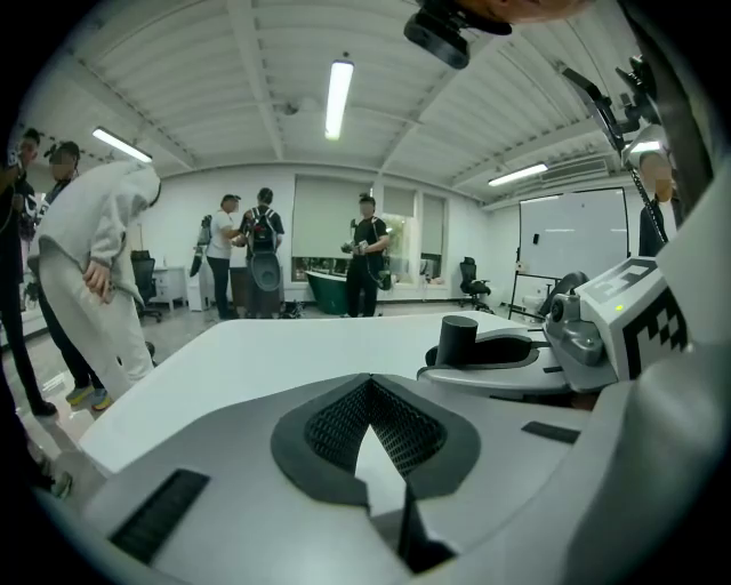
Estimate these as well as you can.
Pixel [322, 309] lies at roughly 284.2 cm from the camera.
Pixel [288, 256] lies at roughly 304.5 cm from the camera.
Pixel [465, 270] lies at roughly 362.1 cm from the camera.
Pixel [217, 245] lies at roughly 177.9 cm from the camera.
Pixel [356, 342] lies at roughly 60.6 cm from the camera.
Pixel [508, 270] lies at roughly 356.2 cm from the camera.
